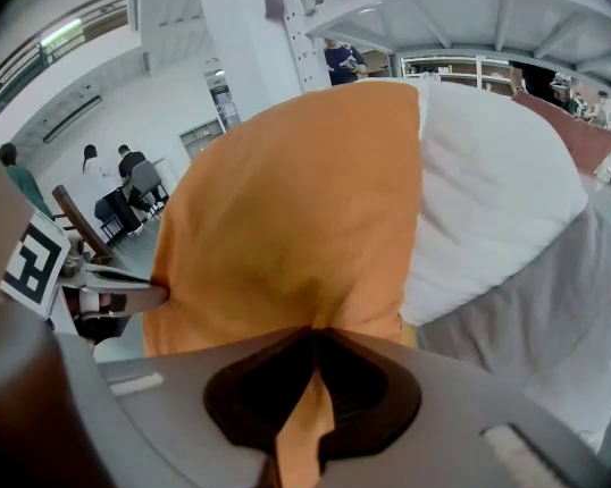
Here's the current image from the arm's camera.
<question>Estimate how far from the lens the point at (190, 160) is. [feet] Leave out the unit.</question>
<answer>9.7</answer>
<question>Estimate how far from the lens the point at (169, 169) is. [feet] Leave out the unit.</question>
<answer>8.4</answer>
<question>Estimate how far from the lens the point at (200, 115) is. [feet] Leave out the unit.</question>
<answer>8.8</answer>
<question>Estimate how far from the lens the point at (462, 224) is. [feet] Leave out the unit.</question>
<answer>0.5</answer>
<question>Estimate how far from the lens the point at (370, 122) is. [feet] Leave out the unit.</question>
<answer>0.5</answer>
